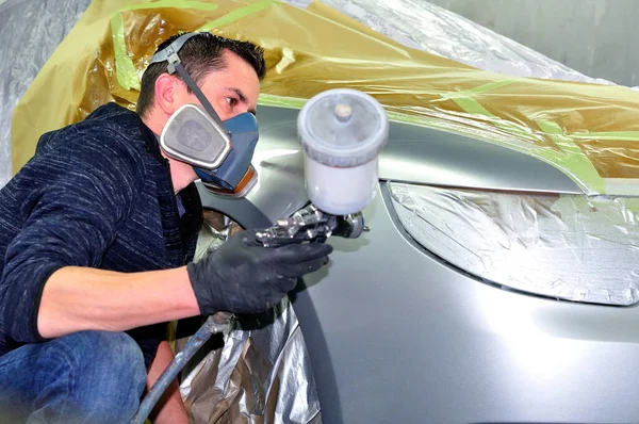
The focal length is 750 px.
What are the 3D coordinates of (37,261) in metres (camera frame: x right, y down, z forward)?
(-0.45, 0.08, 1.20)

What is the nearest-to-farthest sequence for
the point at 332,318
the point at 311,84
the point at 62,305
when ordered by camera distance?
the point at 62,305, the point at 332,318, the point at 311,84

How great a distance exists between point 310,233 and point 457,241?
354 millimetres

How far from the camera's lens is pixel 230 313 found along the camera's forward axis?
4.22ft

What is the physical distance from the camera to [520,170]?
1490mm

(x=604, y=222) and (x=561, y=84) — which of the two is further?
(x=561, y=84)

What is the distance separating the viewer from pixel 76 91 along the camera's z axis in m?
2.16

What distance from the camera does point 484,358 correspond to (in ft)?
4.48

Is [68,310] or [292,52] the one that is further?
[292,52]

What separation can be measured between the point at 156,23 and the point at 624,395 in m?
1.61

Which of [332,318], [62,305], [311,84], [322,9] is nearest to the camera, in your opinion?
[62,305]

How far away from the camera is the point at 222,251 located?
1227 millimetres

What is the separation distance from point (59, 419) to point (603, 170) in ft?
3.85

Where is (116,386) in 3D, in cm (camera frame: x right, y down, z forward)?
(-34, 30, 128)

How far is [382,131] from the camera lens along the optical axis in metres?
1.08

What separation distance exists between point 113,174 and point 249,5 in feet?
3.69

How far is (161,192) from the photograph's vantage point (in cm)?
151

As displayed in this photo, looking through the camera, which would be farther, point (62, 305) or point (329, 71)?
point (329, 71)

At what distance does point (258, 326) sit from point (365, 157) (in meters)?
0.92

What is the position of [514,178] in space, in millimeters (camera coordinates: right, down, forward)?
(384, -66, 1477)

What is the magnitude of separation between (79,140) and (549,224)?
2.99ft

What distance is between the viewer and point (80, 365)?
4.12 ft

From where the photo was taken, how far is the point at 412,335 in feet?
4.59
